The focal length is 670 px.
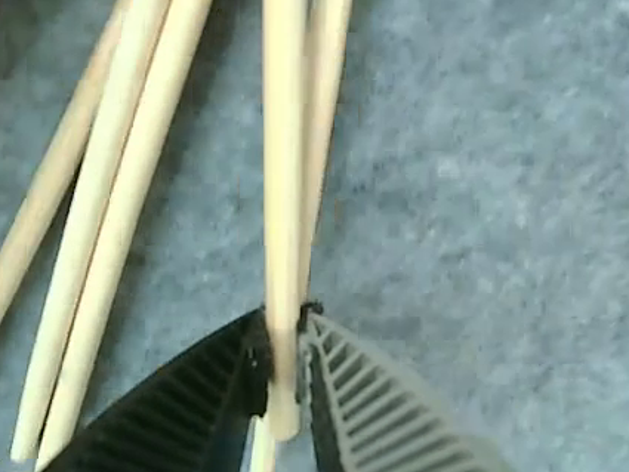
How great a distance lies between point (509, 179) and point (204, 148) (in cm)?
5.5

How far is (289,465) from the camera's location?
0.516 feet

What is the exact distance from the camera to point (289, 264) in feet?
0.381

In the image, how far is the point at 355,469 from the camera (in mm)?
89

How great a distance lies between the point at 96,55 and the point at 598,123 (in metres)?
0.085

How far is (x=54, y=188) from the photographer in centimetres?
11.4

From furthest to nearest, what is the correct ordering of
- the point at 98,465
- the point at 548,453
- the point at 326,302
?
the point at 548,453 → the point at 326,302 → the point at 98,465

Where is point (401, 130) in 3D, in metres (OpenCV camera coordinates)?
(0.015, -0.018, 0.115)

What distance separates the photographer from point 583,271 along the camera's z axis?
0.134 m

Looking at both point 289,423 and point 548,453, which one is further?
point 548,453

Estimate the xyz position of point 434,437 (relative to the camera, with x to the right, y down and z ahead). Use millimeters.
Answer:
(17, 28, 94)

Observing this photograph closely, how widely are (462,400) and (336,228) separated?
5.3 cm

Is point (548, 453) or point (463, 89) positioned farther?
point (548, 453)

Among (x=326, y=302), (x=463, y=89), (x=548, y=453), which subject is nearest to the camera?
(x=463, y=89)

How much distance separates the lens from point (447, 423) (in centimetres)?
9.6

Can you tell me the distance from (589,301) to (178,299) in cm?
8.3

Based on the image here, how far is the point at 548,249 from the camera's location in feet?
0.427

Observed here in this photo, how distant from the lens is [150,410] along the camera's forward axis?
0.100 meters

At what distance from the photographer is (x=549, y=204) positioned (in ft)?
0.410

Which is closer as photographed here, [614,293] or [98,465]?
[98,465]

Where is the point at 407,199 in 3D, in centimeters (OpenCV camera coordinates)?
(1.7, -0.7, 12.3)

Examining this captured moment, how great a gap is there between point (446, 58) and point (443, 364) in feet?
0.219
